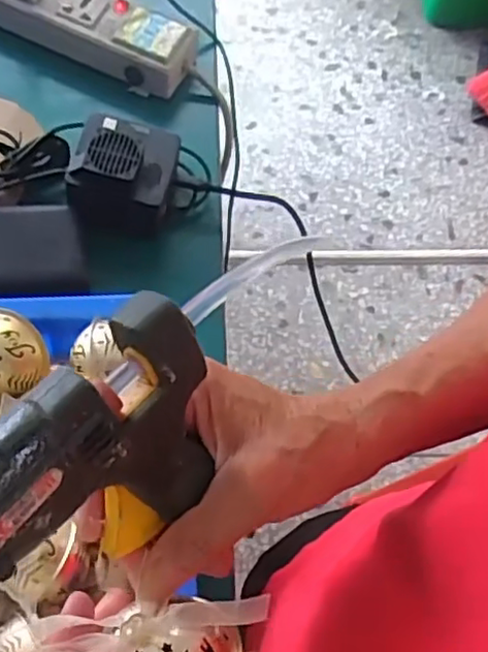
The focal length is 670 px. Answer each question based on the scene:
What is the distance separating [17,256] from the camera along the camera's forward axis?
0.505 m

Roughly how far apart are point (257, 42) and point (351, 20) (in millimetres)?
235

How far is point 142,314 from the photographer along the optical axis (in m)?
0.211

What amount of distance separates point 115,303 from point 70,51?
296mm

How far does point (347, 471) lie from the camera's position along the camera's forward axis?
0.256 meters

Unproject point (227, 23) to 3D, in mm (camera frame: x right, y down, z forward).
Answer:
(-52, -707, 1792)

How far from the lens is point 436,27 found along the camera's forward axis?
5.996 feet

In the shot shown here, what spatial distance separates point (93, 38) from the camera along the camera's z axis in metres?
0.615

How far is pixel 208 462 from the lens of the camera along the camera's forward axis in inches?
9.58

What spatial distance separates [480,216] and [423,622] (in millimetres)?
1459

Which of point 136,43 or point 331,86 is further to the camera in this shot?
point 331,86

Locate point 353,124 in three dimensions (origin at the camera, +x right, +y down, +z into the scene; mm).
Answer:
(238, -435, 1661)

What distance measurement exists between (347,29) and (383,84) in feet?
0.604

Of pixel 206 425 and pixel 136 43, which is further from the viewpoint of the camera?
pixel 136 43

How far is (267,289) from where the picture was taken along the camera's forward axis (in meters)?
1.428

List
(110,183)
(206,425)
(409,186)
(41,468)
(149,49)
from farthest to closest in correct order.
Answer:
(409,186), (149,49), (110,183), (206,425), (41,468)

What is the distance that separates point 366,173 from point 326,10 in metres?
0.472

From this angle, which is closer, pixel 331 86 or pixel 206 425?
pixel 206 425

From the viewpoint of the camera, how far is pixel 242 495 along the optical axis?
23.0 cm

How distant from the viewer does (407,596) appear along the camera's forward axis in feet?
0.795

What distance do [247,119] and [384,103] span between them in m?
0.322

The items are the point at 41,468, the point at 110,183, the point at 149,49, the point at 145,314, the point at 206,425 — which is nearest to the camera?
the point at 41,468

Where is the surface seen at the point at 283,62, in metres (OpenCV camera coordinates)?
(0.081, -0.595, 1.734)
